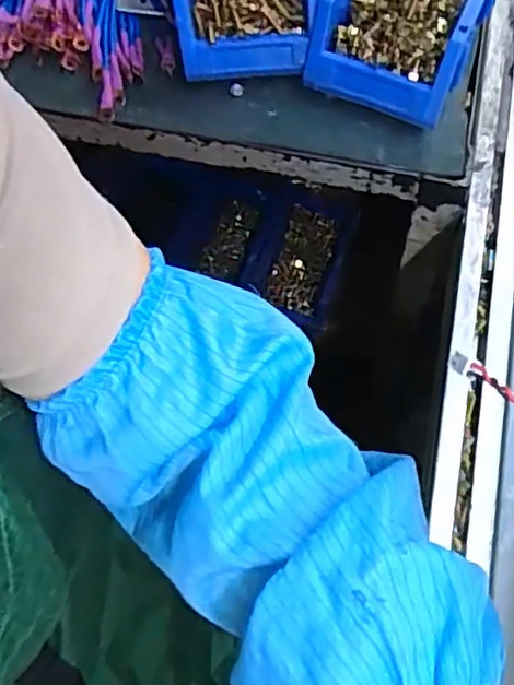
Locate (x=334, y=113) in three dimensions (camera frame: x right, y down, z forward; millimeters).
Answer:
(60, -178, 500)

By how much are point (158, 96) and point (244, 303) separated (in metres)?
0.272

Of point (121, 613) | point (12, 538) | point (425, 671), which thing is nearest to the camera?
point (425, 671)

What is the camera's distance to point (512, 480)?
42.6 centimetres

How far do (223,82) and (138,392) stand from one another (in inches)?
12.65

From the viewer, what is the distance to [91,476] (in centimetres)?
28.7

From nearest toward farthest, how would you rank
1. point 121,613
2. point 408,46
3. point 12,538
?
point 12,538 → point 408,46 → point 121,613

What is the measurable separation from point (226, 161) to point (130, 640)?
1.144ft

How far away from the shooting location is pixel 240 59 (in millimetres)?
484

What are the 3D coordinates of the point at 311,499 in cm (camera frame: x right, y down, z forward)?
(2.2, 6.1, 27.5)

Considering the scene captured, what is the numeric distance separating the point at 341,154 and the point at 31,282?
0.310m

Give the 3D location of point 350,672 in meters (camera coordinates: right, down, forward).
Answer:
(0.031, 0.106, 0.231)

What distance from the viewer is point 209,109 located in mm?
506

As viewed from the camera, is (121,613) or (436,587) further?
(121,613)

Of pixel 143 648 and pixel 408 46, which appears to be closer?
pixel 408 46

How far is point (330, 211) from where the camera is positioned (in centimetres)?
83.5

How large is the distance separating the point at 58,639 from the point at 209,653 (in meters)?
0.155

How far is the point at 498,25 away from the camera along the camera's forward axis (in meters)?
0.527

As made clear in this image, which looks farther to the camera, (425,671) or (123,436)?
(123,436)

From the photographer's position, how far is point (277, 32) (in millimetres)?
473

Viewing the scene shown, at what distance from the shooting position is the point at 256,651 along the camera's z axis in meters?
0.247

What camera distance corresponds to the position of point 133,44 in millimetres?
518

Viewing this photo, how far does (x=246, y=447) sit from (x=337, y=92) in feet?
0.994
